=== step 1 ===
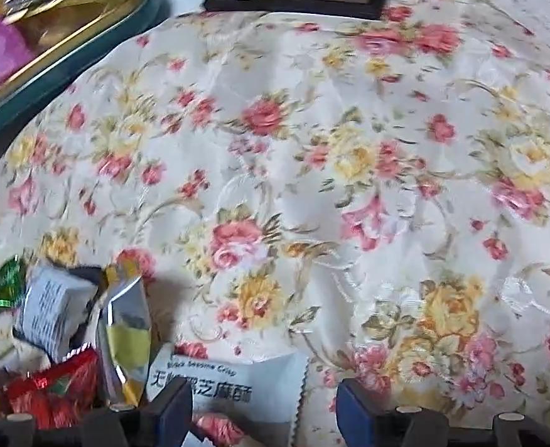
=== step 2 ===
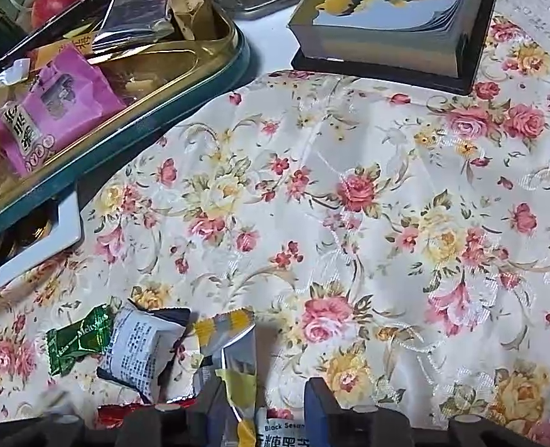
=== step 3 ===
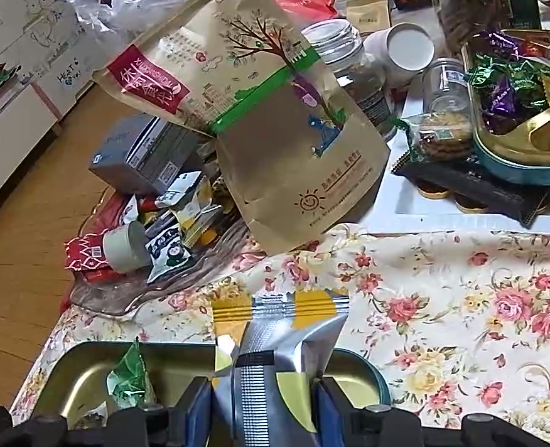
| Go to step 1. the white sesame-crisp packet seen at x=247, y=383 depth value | 18 cm |
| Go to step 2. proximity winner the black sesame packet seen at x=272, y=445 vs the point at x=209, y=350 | the black sesame packet seen at x=272, y=445 |
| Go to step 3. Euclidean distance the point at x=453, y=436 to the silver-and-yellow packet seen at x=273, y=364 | 6 cm |
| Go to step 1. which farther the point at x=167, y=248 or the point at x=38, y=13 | the point at x=38, y=13 |
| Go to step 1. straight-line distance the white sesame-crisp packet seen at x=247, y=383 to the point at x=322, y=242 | 7 cm |
